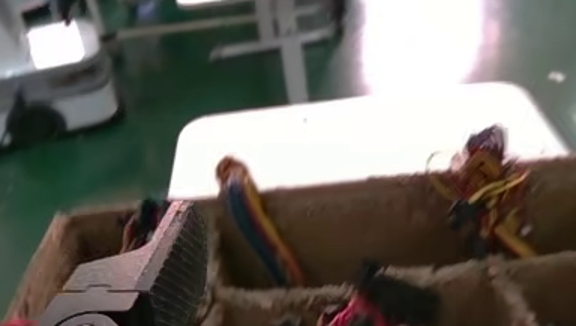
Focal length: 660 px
What's the z-distance of the surface at <449, 212> from the camera? (Unit: centimetres) No need to be exact. Return JSON.
=> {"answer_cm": 42}
How far is the surface at <197, 150> from where the picture was taken? (Unit: centimetres) No need to be exact. Return JSON.
=> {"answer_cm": 106}
i need the depth for the surface at <455, 69>
(Unit: centimetres) No need to be exact. Return JSON.
=> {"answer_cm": 288}
Tell me the distance between the surface at <134, 134> and the surface at <449, 212>. (Unit: centimetres) No need to be exact. Return JSON.
=> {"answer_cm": 243}
